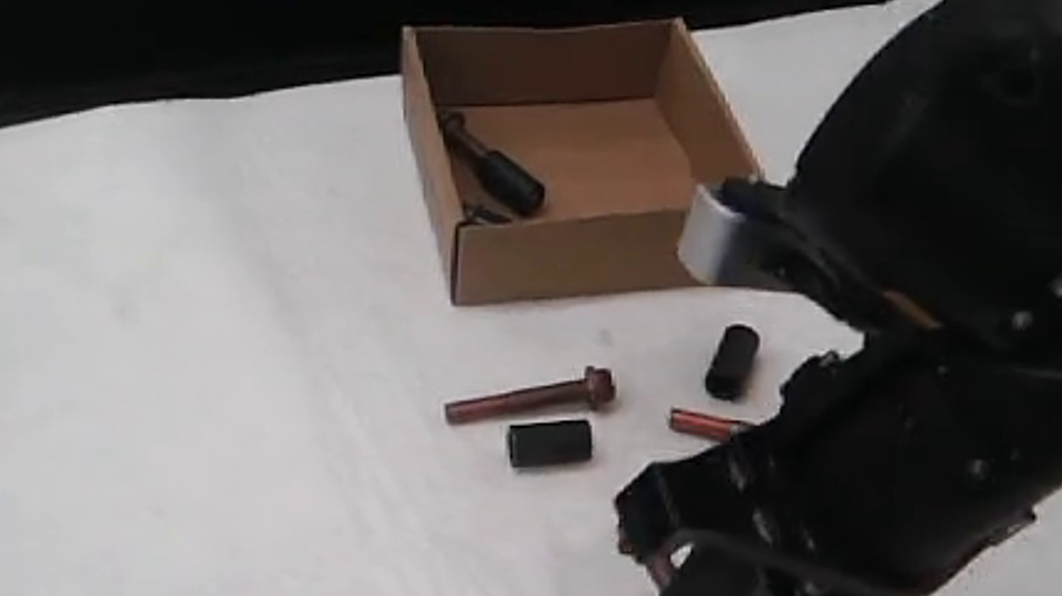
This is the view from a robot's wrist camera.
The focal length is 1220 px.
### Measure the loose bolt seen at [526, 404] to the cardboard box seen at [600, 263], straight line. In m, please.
0.084 m

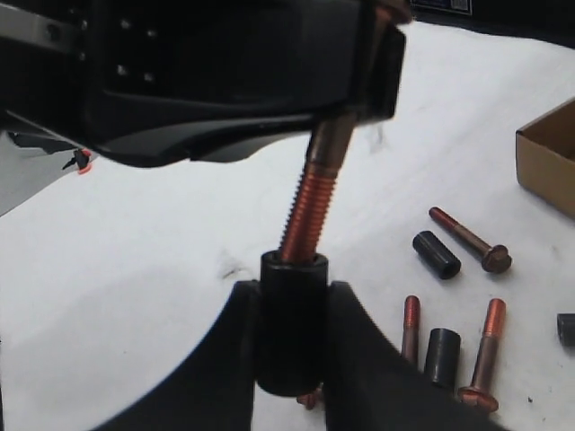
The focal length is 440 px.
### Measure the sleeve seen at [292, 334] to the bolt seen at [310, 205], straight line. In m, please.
0.031 m

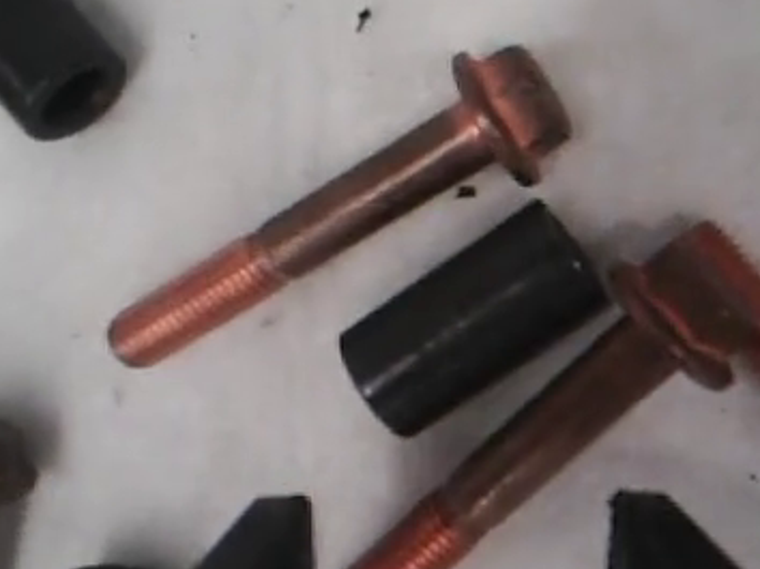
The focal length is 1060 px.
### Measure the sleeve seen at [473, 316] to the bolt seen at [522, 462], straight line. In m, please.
0.021 m

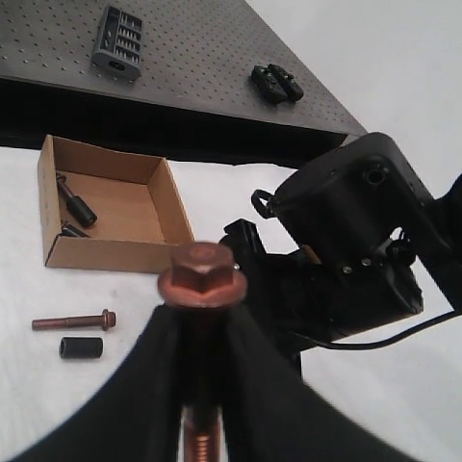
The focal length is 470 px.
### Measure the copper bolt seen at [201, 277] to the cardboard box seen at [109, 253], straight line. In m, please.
0.382 m

